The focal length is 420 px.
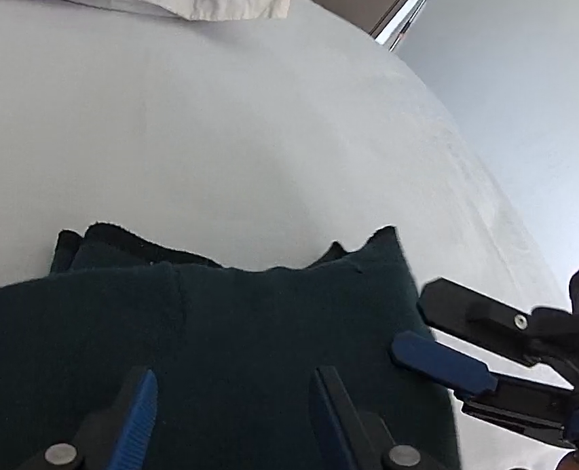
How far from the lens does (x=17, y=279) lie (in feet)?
0.561

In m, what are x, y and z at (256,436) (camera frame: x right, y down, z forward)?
(-0.011, 0.081, 0.155)

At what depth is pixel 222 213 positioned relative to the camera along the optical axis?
292mm

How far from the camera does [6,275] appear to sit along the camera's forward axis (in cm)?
16.8

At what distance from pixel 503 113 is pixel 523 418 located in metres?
2.084

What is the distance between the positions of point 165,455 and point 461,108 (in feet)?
7.725

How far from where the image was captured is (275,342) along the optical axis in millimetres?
187

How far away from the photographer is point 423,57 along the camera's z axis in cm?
243.5

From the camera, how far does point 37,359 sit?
0.128 meters

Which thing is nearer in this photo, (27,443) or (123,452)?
(123,452)

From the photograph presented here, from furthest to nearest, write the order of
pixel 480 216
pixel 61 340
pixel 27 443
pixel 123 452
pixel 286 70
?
pixel 480 216 > pixel 286 70 > pixel 61 340 > pixel 27 443 > pixel 123 452

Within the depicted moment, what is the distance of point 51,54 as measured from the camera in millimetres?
297

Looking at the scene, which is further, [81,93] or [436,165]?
[436,165]

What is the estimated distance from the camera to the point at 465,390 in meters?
0.181

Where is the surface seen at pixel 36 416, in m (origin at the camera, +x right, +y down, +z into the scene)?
(-0.087, 0.063, 0.116)

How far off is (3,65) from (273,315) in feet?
0.936

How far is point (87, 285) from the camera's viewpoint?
155 mm

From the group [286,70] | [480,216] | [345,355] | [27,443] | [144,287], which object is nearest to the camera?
[27,443]

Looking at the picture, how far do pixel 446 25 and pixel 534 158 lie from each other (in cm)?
117.7

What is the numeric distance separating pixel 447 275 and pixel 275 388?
1.094 feet

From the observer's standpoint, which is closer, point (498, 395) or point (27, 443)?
point (27, 443)

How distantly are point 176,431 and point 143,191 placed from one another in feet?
0.548

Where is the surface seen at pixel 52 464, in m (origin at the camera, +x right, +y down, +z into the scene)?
(-0.045, 0.045, 0.062)
